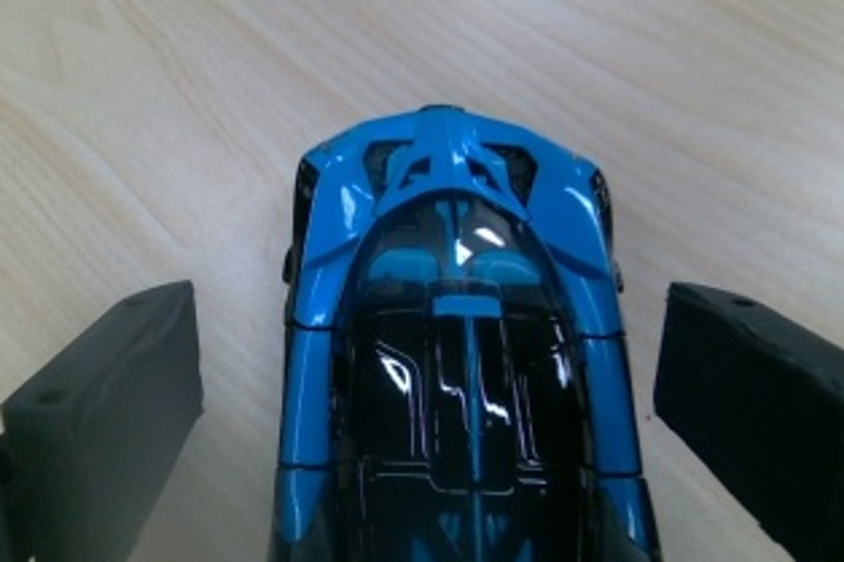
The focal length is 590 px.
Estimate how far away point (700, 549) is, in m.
0.11
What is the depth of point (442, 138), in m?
0.10
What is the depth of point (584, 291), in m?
0.09
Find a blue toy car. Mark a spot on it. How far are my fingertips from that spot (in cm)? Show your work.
Where the fingertips would meet: pixel (421, 310), depth ≈ 11.2 cm
Blue toy car: pixel (460, 493), depth ≈ 7.8 cm
Ahead = object depth − fingertip depth = 7.8 − 11.2 = -3.4 cm
Right of the fingertips ≈ 0.3 cm
Down from the fingertips ≈ 2.3 cm
Straight-line distance = √(ahead² + right² + down²) = √((-3.4)² + 0.3² + 2.3²) = 4.1 cm
